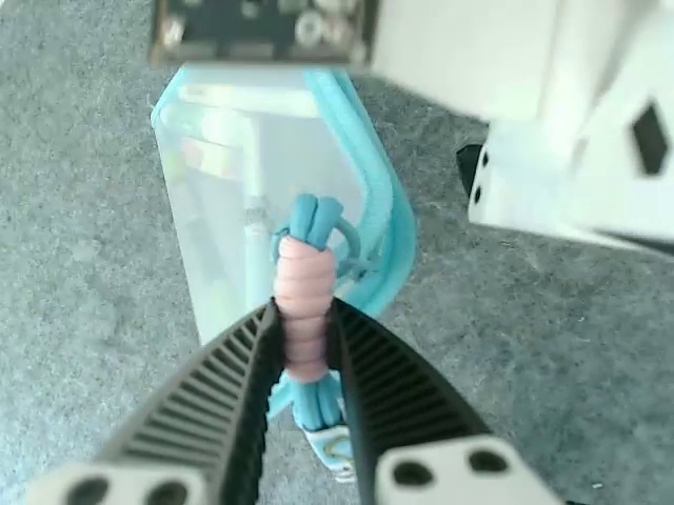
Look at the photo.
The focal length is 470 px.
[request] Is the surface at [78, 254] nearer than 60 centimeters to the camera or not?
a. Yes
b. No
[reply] a.
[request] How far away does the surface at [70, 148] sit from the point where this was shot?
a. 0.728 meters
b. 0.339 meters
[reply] b.
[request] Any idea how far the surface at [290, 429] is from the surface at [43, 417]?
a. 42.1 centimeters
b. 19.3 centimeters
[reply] b.
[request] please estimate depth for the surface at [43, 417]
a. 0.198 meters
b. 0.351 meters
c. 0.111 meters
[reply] b.
